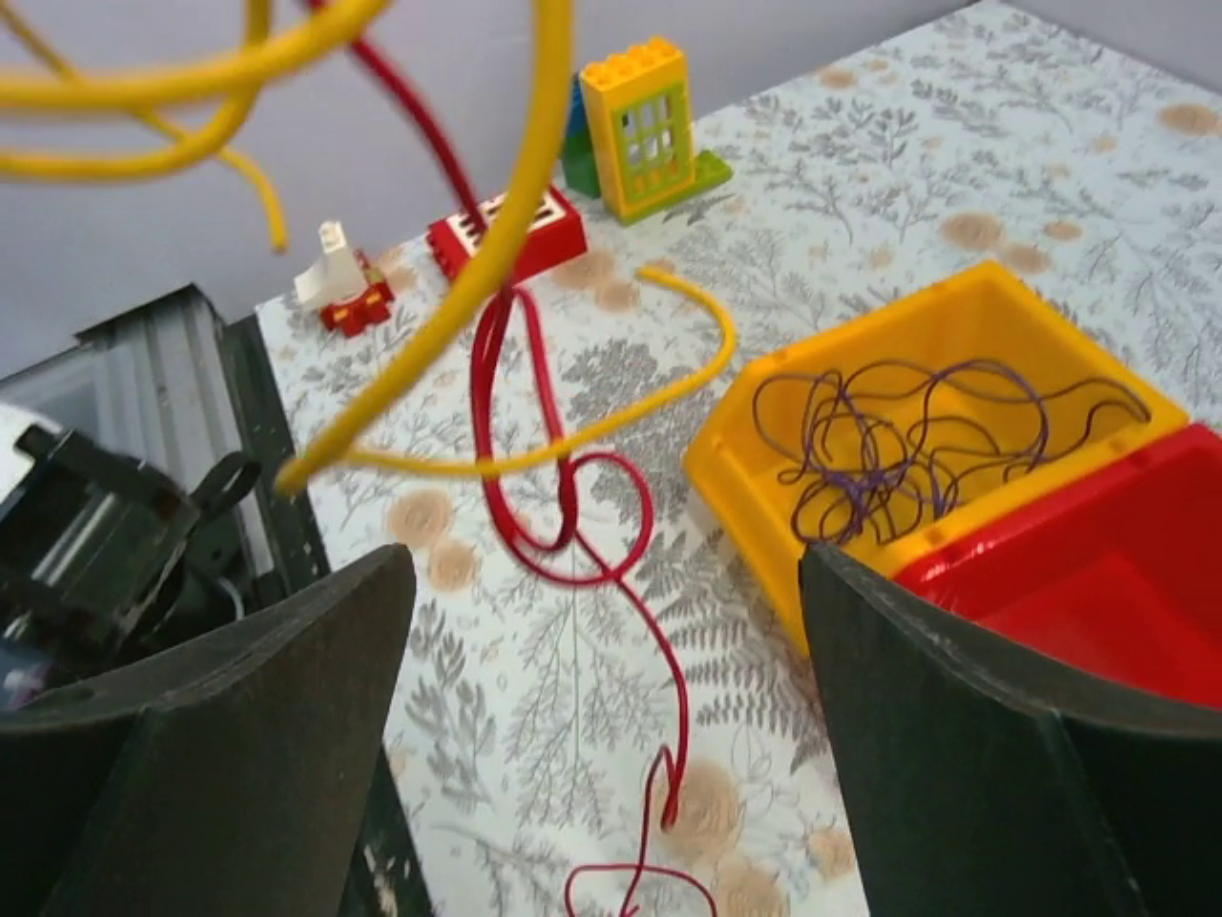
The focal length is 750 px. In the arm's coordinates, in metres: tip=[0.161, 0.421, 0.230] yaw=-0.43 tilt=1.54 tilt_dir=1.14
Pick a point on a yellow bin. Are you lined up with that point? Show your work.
Yellow bin: pixel (974, 316)
Where the gripper would land if it went straight down: (686, 822)
Error right in the picture: about 0.162 m
Error up in the picture: about 0.214 m
Picture right, in the arm's axes = (cos(yaw), sin(yaw)) = (cos(-0.43), sin(-0.43)) = (0.909, -0.417)
Picture up, in the arm's axes = (-sin(yaw), cos(yaw)) = (0.417, 0.909)
Move = error right * picture right + error up * picture up = 0.162 * (0.909, -0.417) + 0.214 * (0.417, 0.909) = (0.236, 0.127) m
Target = tip + move = (0.161, 0.421) + (0.236, 0.127) = (0.397, 0.548) m
Length of the move = sqrt(0.236^2 + 0.127^2) = 0.268 m
Lined up (within 0.02 m)? 0.268 >= 0.02, so no
